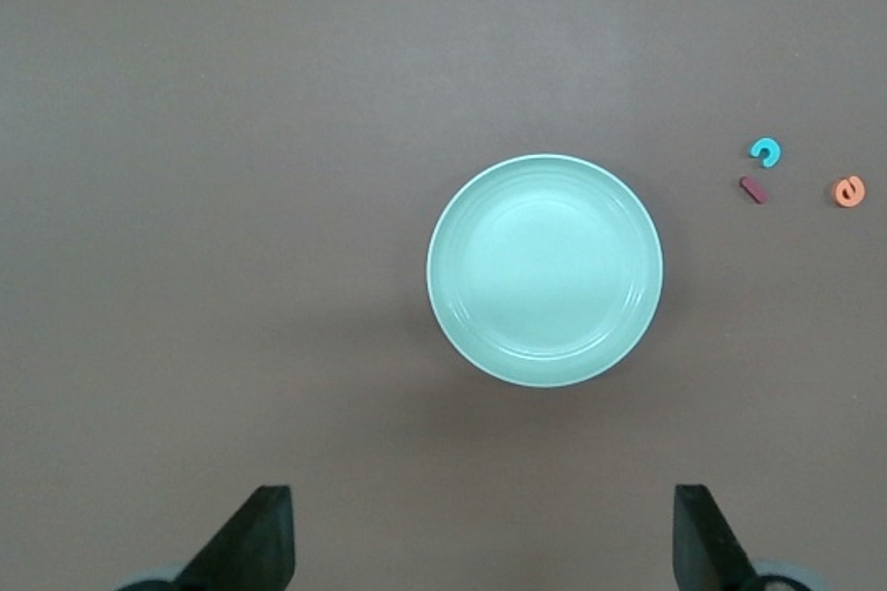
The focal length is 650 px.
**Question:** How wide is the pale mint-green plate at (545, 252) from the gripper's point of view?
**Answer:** 19.5 centimeters.

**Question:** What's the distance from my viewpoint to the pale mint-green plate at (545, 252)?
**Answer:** 55.7 centimeters.

